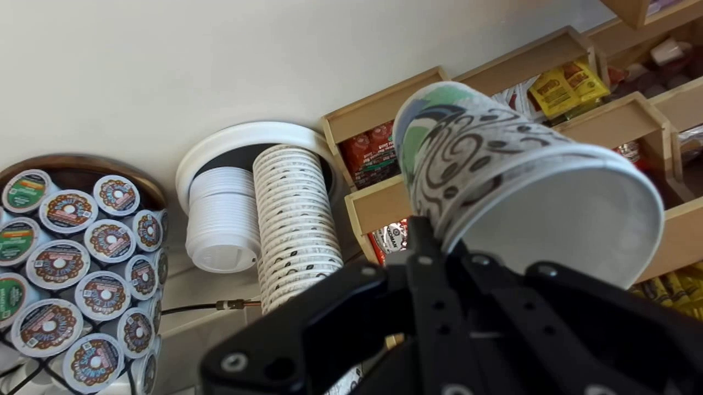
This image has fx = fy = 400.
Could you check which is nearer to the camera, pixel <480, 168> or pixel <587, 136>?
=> Pixel <480, 168>.
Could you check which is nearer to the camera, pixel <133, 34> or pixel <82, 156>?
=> Pixel <133, 34>.
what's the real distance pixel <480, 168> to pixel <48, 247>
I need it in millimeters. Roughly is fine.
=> 431 mm.
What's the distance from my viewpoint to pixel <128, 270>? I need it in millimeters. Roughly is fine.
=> 432 mm.
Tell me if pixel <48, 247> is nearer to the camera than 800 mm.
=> Yes.
